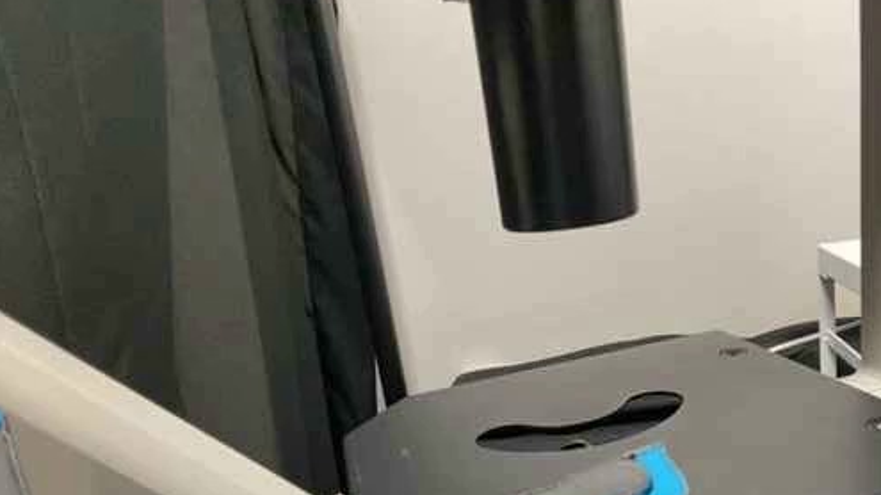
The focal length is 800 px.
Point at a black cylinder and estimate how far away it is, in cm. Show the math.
Position in the image: (547, 25)
Endpoints: (486, 107), (625, 88)
Span in pixels = sqrt((625 - 486)**2 + (107 - 88)**2) = 140 px
Real span ~ 4.1 cm
Depth = focal length * real span / span in pixels = 800 * 4.1 / 140 = 23.4 cm
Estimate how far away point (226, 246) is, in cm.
80.9
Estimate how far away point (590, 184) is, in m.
0.236
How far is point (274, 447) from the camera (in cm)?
87.6
